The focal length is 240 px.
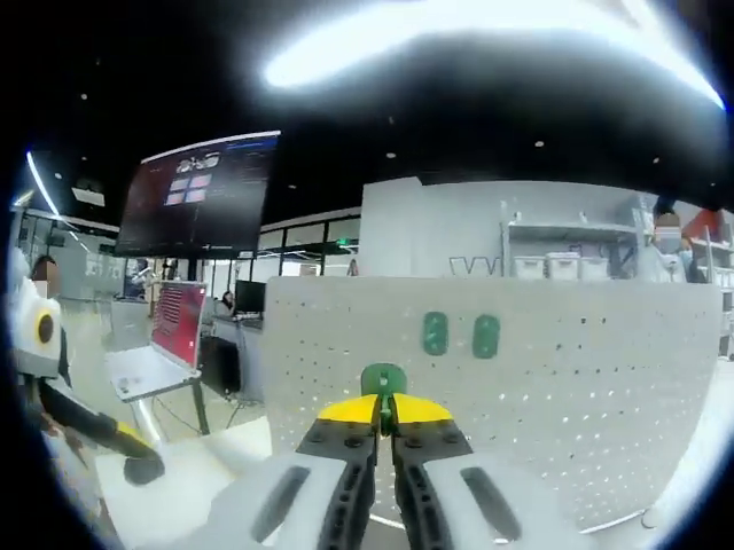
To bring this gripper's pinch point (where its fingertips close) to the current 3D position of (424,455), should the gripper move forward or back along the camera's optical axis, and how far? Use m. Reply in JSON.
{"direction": "back", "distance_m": 0.070}

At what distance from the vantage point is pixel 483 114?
1710mm

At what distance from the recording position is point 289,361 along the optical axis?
322 mm

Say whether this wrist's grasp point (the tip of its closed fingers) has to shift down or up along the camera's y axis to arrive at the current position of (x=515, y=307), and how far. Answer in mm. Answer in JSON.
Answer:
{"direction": "up", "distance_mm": 30}

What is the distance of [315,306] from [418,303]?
13.7cm

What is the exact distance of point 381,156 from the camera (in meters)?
2.595

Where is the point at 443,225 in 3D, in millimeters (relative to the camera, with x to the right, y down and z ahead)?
(723, -656, 2735)

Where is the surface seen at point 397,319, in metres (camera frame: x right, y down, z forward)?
(0.017, 0.041, 0.256)

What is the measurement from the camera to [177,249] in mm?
468

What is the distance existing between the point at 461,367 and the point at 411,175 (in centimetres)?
308.0

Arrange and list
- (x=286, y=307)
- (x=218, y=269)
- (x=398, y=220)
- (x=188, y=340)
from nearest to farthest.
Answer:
(x=286, y=307), (x=188, y=340), (x=398, y=220), (x=218, y=269)

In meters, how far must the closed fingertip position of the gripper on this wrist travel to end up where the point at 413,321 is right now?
0.123

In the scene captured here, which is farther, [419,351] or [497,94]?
[497,94]

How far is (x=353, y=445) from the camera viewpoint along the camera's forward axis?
0.205 feet

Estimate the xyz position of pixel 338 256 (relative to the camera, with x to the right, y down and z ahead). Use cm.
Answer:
(-71.7, -41.9, 402.4)

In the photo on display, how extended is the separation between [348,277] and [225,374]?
2.536 m

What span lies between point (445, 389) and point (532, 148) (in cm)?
279.6

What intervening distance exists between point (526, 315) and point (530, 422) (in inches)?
4.46

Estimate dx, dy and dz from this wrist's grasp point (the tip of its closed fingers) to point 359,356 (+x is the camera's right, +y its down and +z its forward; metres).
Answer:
(-0.037, 0.033, 0.145)

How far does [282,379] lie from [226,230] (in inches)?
14.96

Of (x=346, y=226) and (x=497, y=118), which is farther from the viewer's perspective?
(x=346, y=226)

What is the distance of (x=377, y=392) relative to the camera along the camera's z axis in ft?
0.403

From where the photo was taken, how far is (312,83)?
1.544 meters

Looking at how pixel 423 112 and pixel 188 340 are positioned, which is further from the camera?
pixel 423 112

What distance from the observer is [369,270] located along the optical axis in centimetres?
292.7

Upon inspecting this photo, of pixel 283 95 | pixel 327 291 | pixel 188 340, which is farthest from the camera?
pixel 283 95

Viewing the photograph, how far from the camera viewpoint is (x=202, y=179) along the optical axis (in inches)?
18.92
